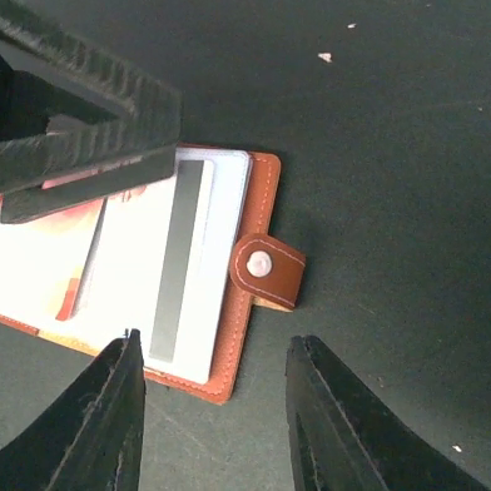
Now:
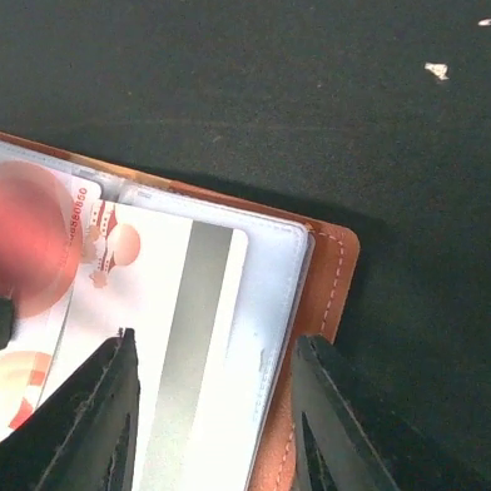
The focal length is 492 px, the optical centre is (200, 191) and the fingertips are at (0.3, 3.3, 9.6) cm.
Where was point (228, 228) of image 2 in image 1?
[201, 161]
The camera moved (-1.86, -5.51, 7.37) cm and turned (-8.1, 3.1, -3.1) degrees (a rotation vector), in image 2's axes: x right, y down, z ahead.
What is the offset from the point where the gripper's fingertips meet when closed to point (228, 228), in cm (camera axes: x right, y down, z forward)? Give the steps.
In image 1: (201, 161)
Lens distortion: small
Corrected for the turn = (201, 161) rotated by (8.1, -3.1, 3.1) degrees = (178, 89)
Shift in y = 89 - 228 = -139 px
Pixels from centre = 89 - 191 = -102 px
Depth = (focal length × move down - pixels from centre × move ahead) / shift = (492 × (-5.51) - (-102) × 7.37) / (-139) = (-2710.92 - (-751.74)) / (-139) = -1959.18 / (-139) = 14.1 cm
Right of the camera = (x - centre x) × depth / focal length = (228 - 200) × 14.1 / 492 = 0.8 cm
Down from the camera = (y - centre y) × depth / focal length = (228 - 191) × 14.1 / 492 = 1.1 cm
Offset = (right, down, depth) - fingertips = (0.8, 1.1, 14.1) - (0.3, 3.3, 9.6) = (0.5, -2.2, 4.5) cm
Between the fingers? no
